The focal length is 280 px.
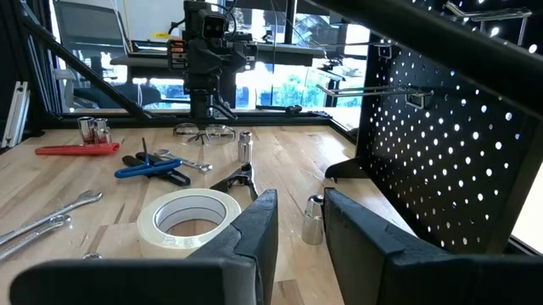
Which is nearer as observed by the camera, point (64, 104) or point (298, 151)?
point (298, 151)

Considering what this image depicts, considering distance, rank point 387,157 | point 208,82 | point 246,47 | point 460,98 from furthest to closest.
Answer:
1. point 208,82
2. point 246,47
3. point 387,157
4. point 460,98

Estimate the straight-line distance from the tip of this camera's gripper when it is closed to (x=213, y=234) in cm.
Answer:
20.8

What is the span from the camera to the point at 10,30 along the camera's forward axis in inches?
21.45

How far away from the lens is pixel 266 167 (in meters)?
0.531

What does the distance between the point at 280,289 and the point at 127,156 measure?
0.391 m

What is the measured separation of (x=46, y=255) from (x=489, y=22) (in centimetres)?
49.0

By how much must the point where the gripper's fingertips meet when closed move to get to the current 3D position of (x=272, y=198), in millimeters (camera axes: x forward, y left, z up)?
(-15, 12, 3)

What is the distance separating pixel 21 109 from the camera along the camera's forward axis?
560mm

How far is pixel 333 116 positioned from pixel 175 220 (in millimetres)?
618

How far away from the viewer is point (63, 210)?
1.176 feet

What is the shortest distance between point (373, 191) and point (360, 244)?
0.430m

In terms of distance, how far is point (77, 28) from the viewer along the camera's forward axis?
2.238m

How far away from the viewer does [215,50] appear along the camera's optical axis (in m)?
0.555

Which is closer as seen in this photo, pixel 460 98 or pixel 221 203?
pixel 460 98

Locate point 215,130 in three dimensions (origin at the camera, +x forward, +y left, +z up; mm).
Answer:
(690, 155, 60)

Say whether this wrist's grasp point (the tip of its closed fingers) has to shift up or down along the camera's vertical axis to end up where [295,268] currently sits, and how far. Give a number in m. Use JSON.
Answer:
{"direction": "down", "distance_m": 0.108}

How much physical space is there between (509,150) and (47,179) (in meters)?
0.594

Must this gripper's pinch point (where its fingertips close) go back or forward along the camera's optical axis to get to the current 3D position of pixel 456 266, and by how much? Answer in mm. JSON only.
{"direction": "back", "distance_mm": 71}

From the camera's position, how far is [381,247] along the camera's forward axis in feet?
0.202

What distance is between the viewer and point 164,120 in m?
0.701

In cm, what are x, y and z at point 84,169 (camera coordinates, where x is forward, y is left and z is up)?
(47.2, 33.4, -2.6)

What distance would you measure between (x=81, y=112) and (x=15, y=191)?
0.383 m

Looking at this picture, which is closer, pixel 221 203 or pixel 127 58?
pixel 221 203

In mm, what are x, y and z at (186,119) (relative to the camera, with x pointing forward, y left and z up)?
(719, 237, 92)

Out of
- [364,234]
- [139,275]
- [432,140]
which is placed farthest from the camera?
[432,140]

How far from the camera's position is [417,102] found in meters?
0.347
